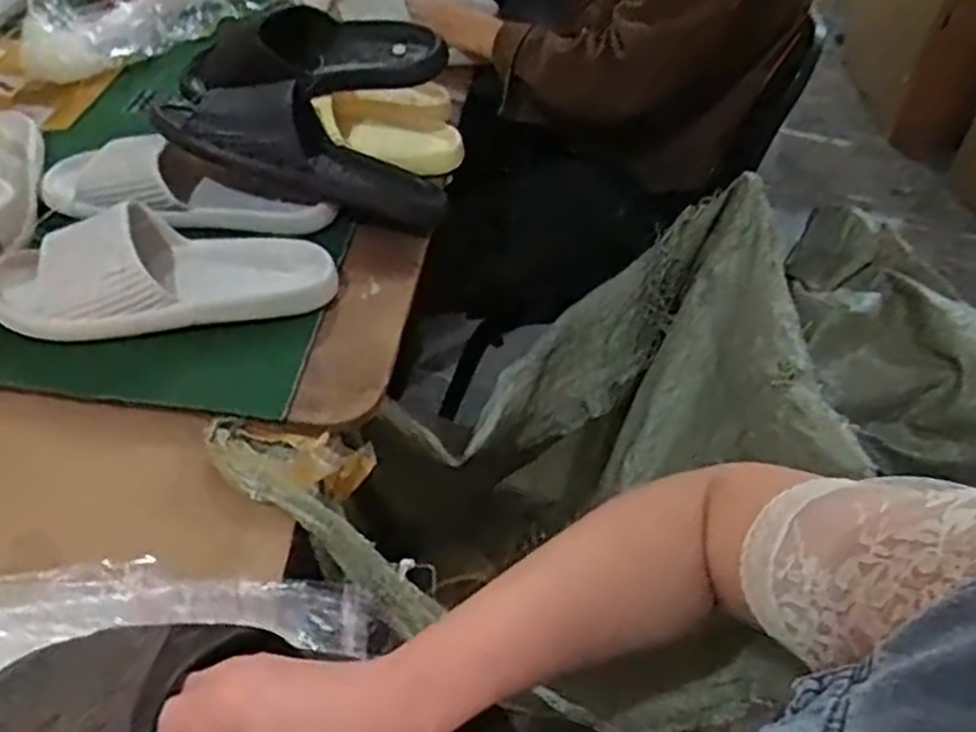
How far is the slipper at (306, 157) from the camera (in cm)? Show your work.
Edge pixels: (150, 110), (444, 213)
True size across the view: about 28.7 cm
Apparent size = sqrt((444 - 150)^2 + (213 - 110)^2) = 312 px
Focal length: about 820 px
Depth = focal length * true size / apparent size = 820 * 28.7 / 312 = 75.4 cm
